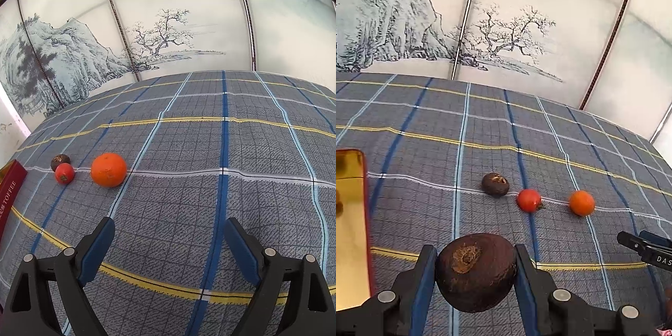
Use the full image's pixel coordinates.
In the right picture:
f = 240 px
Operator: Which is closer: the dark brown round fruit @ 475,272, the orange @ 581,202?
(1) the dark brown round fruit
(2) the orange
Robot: 1
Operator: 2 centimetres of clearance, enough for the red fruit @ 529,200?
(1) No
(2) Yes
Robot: 1
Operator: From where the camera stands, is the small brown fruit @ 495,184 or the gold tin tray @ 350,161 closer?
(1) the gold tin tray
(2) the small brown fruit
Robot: 1
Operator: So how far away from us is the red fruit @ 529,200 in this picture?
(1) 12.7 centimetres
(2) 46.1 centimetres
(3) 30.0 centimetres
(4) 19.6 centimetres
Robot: 3
